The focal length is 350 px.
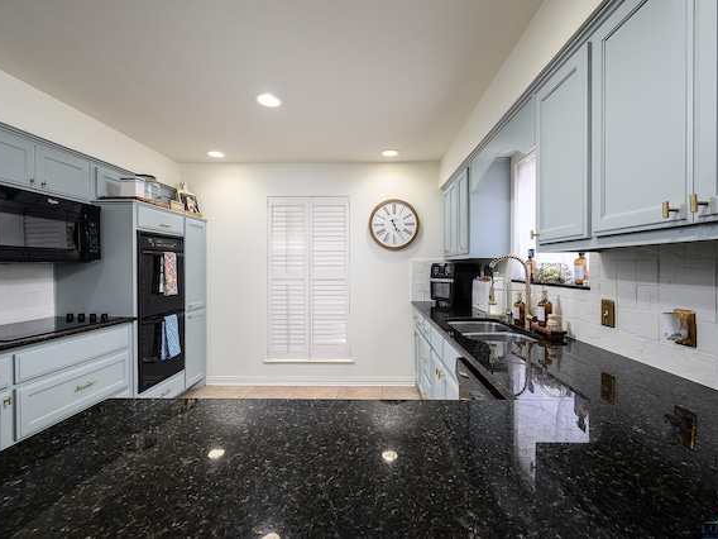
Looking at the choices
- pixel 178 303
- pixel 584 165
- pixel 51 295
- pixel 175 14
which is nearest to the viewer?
pixel 584 165

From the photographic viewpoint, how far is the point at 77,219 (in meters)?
2.64

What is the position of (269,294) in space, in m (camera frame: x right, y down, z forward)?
(-1.00, 0.28, 3.94)

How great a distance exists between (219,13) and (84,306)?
247cm

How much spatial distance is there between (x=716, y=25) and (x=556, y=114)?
2.18 feet

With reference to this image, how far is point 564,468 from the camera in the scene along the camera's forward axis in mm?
613

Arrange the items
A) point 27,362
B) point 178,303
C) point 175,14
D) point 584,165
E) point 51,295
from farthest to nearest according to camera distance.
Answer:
point 178,303, point 51,295, point 27,362, point 175,14, point 584,165

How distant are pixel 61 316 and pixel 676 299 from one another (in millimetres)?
3832

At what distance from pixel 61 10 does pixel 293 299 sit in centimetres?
282

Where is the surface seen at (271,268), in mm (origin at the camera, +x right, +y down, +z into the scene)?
(-981, -7, 3930)

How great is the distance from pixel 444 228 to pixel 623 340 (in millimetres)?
2427

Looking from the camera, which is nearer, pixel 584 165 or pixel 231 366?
pixel 584 165

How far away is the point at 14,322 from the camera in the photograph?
2.49 meters

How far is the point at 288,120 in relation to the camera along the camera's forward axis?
2.81 m

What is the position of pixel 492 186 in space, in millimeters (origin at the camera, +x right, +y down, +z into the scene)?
(1062, -657, 2726)

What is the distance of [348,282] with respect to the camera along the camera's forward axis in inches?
153

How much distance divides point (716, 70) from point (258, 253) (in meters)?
3.73

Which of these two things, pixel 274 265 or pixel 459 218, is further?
pixel 274 265

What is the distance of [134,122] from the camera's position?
9.48ft

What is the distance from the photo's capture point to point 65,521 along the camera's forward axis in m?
0.49

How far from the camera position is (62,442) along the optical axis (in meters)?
0.73

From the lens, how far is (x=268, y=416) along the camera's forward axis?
2.78 ft

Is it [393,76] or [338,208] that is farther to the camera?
[338,208]
